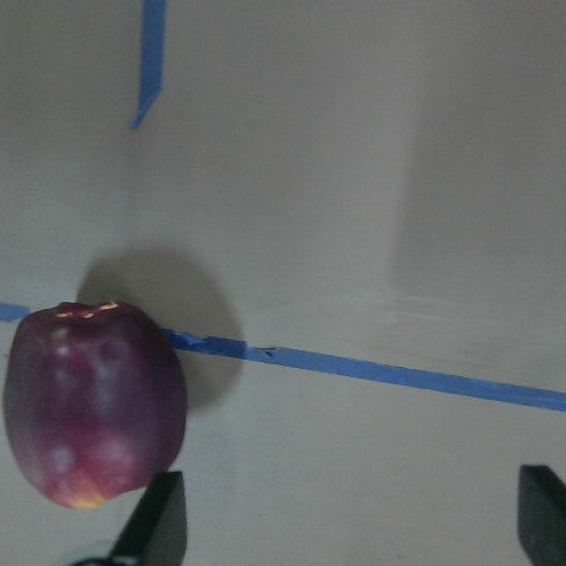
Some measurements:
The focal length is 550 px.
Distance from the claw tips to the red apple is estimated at 0.117m.
